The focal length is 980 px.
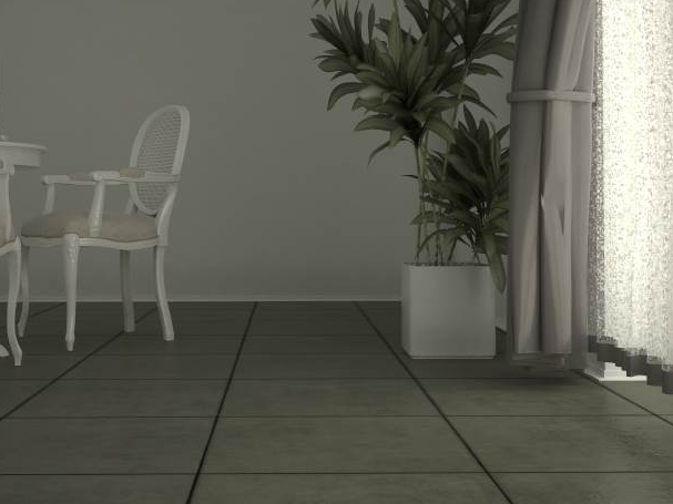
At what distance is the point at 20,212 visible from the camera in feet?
20.2

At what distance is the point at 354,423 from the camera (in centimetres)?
261

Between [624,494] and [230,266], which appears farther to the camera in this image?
[230,266]

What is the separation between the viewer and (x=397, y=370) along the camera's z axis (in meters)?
3.50

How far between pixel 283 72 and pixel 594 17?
3271 mm

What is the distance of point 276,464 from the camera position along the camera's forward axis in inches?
85.9

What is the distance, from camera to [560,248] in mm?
3104

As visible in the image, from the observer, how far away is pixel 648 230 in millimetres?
2635

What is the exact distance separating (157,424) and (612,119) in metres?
1.63

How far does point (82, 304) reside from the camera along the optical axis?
6.02 m

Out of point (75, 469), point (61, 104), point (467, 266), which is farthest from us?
point (61, 104)

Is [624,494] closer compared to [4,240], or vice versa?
[624,494]

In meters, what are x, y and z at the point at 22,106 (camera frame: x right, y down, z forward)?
(-2.00, -0.93, 6.14)

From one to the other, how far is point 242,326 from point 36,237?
118 cm

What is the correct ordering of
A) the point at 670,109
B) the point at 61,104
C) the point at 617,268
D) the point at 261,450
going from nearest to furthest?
1. the point at 261,450
2. the point at 670,109
3. the point at 617,268
4. the point at 61,104

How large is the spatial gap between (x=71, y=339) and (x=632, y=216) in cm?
225

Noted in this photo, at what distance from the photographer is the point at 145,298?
6.22 metres

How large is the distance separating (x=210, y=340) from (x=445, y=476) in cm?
234

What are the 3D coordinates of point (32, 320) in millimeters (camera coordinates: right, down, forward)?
(-1585, 359, 5074)

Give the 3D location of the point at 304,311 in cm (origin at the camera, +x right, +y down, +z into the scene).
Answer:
(-18, 34, 557)

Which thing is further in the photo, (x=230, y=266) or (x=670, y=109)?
(x=230, y=266)

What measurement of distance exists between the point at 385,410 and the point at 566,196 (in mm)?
916

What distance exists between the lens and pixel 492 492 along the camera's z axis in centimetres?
198
